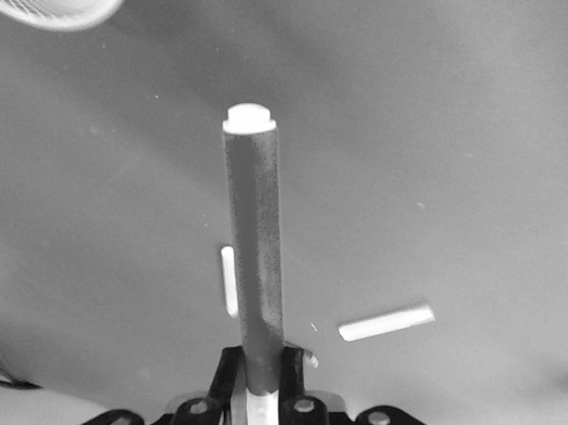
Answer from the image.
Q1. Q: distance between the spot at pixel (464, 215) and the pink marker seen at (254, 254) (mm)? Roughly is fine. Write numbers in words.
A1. Three hundred eighty-three millimetres

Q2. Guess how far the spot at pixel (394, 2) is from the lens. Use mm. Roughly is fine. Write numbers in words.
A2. Three hundred eight millimetres

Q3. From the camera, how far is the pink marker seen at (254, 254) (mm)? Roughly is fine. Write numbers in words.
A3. One hundred thirty millimetres

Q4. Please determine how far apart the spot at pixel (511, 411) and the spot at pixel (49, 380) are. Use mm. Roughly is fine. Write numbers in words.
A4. Eight hundred fifty-three millimetres

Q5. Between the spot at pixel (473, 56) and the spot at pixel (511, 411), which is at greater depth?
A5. The spot at pixel (511, 411)

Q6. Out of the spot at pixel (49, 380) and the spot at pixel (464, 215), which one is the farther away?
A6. The spot at pixel (49, 380)

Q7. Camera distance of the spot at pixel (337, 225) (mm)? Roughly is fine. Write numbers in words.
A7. Four hundred seventy-three millimetres

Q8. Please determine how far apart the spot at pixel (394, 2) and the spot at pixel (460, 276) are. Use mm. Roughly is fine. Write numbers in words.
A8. Three hundred forty-three millimetres

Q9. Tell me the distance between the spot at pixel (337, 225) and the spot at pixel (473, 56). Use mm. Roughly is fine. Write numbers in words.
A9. Two hundred eight millimetres

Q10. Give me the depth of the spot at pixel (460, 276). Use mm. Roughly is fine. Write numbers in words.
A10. Five hundred thirty-three millimetres

